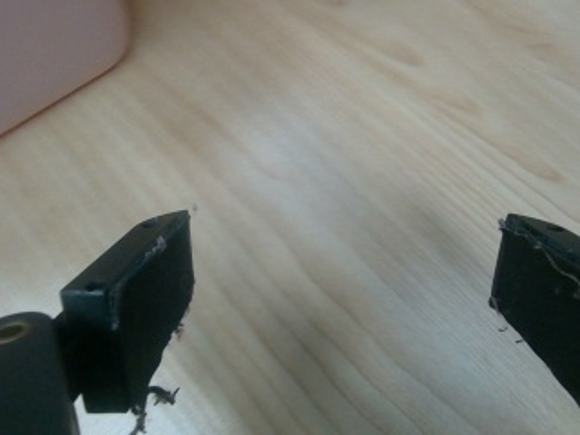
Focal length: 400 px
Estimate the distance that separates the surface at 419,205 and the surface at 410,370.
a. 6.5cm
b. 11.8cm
a
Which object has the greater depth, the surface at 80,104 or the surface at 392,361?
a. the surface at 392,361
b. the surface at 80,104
b
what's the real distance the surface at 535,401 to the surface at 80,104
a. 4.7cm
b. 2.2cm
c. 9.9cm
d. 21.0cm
d
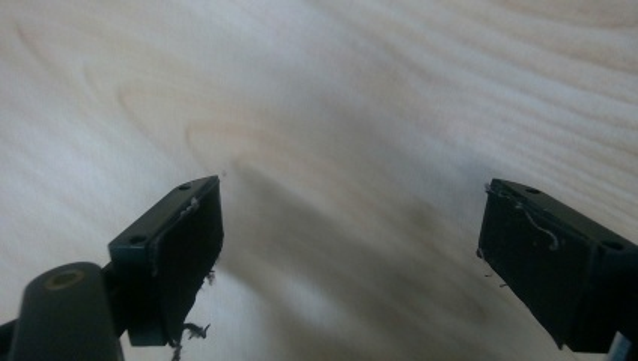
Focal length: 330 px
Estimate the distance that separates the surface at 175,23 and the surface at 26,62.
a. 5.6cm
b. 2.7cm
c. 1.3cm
a
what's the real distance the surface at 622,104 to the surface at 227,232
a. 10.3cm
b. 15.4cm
b
